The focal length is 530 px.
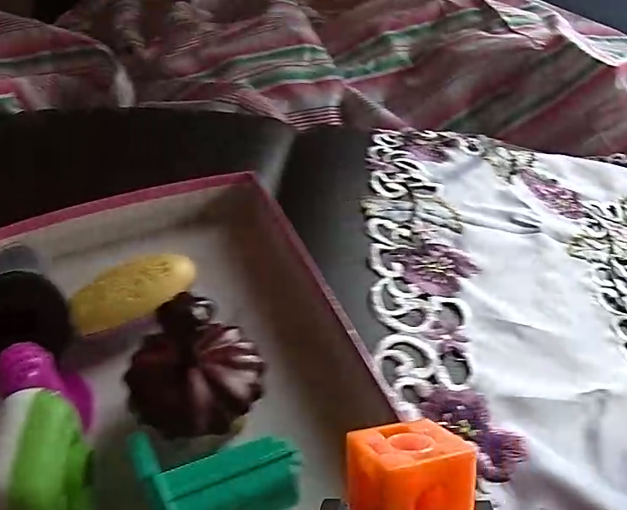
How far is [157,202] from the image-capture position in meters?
0.344

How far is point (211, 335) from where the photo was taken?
0.231 meters

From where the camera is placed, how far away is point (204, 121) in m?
0.514

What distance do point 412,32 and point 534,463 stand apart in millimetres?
663

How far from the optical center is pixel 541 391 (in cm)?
27.2

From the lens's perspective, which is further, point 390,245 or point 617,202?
point 617,202

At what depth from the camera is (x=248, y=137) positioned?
489 mm

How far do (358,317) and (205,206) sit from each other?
133 millimetres

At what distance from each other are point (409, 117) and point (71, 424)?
0.602m

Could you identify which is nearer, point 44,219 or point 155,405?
point 155,405

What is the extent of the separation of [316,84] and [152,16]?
338 millimetres

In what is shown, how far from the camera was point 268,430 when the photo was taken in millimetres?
234

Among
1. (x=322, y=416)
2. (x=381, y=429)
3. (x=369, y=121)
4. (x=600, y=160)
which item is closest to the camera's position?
(x=381, y=429)

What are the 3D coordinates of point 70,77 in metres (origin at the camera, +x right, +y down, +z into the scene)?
(-0.311, -0.238, 0.594)

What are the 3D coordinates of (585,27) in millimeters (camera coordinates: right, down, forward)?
(479, -462, 839)

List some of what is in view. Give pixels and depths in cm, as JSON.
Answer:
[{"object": "pink tray", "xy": [307, 274], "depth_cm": 28.5}, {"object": "striped blanket", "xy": [323, 52], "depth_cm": 68.9}, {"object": "green-and-white bottle", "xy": [32, 463], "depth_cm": 16.1}, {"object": "green spool", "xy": [212, 493], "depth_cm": 17.3}]

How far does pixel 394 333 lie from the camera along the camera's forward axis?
29.7 centimetres

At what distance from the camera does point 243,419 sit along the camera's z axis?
9.10 inches
